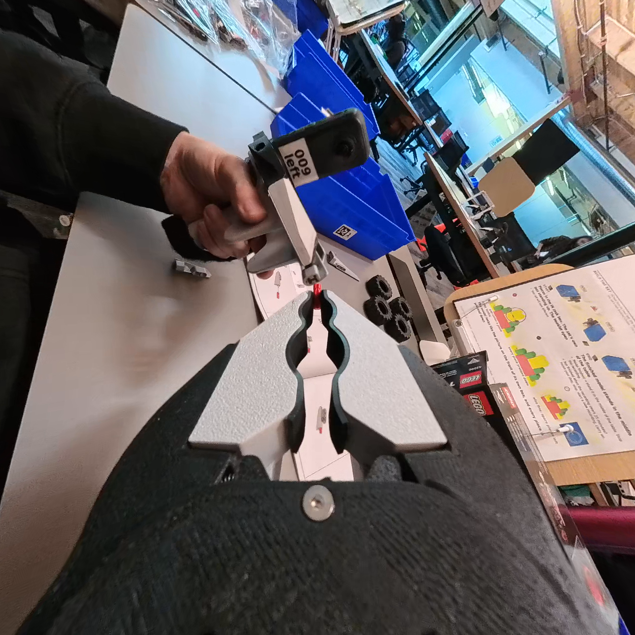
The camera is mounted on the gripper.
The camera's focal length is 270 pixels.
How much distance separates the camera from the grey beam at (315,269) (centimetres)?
Somewhere near 15.1 centimeters.
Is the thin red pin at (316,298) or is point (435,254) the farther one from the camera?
My answer is point (435,254).
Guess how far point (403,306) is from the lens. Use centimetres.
Approximately 58.1 centimeters.
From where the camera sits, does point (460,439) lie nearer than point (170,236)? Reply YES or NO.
YES
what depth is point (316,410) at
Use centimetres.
31.6 centimeters or so.
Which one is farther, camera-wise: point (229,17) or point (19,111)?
Point (229,17) lies farther out.
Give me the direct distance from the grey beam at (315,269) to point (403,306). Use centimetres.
Straight line: 47.0 centimeters.
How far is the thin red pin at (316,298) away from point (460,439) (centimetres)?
roughly 8.9 centimeters
